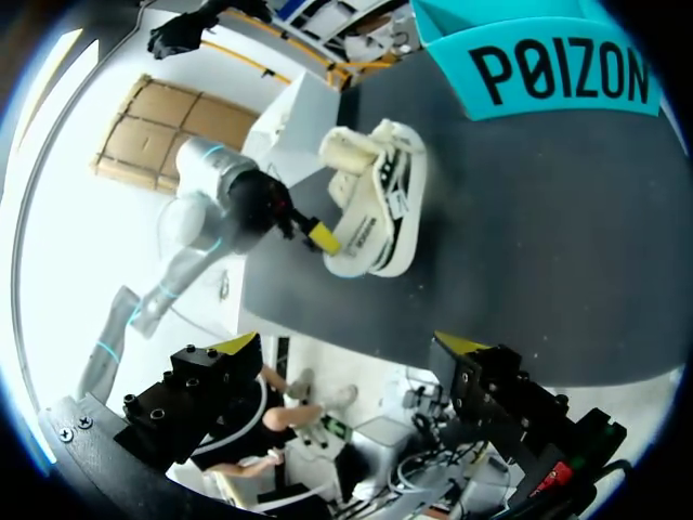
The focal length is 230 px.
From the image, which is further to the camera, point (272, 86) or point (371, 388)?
point (272, 86)

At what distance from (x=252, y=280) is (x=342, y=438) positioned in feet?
4.12

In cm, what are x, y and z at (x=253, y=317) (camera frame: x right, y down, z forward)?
(-53.7, 35.4, 122.1)

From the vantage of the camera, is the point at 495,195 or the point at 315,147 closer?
the point at 495,195

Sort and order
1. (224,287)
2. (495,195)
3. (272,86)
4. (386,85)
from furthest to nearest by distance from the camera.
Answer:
(272,86) → (224,287) → (386,85) → (495,195)

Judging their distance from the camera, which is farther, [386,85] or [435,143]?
[386,85]

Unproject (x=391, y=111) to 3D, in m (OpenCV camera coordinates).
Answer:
(0.093, -0.306, 0.409)

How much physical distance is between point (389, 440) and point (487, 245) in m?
0.89

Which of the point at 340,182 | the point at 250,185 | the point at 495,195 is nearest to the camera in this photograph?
the point at 495,195

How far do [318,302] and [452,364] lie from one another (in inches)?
15.04

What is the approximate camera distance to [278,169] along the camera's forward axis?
0.55 m

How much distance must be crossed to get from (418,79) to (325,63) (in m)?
1.91

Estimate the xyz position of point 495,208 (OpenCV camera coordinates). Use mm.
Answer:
(185, -60, 240)

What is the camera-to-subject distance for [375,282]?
0.36m

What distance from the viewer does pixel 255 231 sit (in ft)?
0.97

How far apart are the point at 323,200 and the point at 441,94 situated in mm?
341

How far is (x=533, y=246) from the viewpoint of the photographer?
0.20 metres

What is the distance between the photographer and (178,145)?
107.2cm

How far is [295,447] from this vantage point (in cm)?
146.1

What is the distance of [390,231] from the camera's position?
27.4 centimetres

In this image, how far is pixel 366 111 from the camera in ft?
1.54

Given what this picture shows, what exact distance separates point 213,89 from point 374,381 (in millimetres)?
2296

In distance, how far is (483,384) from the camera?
0.192 ft
